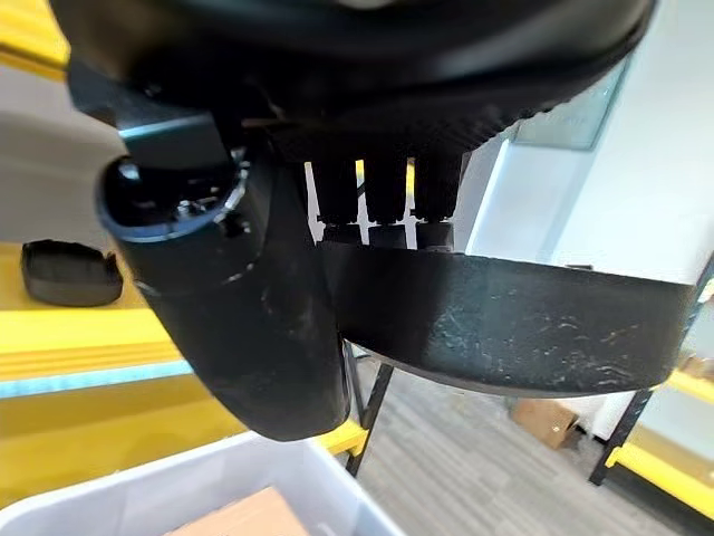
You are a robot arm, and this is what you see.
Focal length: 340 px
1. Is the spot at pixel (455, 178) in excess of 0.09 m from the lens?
yep
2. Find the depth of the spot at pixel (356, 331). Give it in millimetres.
Looks like 87 mm.
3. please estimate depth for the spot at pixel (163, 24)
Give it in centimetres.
It's roughly 4.1 cm from the lens.
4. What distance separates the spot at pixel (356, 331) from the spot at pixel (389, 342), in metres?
Looks like 0.010 m.
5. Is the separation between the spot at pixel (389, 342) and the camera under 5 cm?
nope
